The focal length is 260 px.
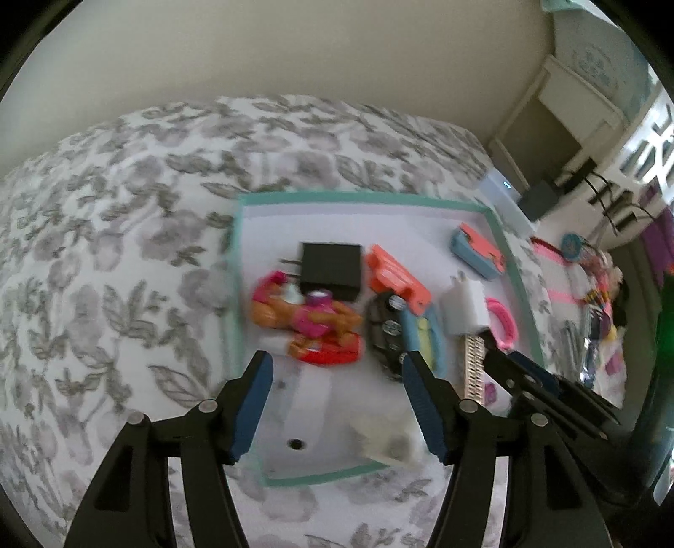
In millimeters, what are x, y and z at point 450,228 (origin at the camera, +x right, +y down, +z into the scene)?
(136, -72, 281)

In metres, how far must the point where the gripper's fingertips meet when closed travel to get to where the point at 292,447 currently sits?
0.069

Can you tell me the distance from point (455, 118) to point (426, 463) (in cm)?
60.0

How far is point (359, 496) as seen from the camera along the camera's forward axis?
162mm

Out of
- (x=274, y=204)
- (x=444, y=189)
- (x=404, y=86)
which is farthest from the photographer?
(x=404, y=86)

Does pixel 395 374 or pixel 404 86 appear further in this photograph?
pixel 404 86

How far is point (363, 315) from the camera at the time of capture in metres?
0.217

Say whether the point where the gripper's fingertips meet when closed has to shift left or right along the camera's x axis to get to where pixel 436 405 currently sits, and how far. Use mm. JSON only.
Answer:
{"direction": "right", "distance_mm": 34}

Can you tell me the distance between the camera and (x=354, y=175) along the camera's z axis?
0.921 feet

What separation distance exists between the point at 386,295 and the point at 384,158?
0.700ft

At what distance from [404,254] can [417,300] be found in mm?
61

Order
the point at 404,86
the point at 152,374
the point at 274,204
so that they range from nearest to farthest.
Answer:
the point at 152,374 < the point at 274,204 < the point at 404,86

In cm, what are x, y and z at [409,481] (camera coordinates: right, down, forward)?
(6.3, 16.5, 17.2)

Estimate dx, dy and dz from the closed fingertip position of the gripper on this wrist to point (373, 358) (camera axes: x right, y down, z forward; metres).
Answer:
(0.031, 0.022, 0.075)

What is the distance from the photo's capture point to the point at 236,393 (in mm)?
80

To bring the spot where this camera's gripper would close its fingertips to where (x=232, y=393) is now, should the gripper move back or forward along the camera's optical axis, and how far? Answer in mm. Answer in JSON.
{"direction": "back", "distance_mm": 50}

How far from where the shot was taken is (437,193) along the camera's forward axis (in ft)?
0.984

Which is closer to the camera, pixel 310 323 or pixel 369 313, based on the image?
pixel 310 323

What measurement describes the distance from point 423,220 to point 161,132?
388 millimetres

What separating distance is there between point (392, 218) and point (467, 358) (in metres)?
0.161

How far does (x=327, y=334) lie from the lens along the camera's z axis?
0.597 feet

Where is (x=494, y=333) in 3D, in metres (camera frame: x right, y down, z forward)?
(0.156, 0.043, 0.218)

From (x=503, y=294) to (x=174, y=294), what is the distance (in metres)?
0.349

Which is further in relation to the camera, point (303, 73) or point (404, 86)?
point (404, 86)

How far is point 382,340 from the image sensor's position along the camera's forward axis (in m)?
0.185

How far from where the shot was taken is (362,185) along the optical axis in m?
0.281

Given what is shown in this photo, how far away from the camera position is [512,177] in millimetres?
420
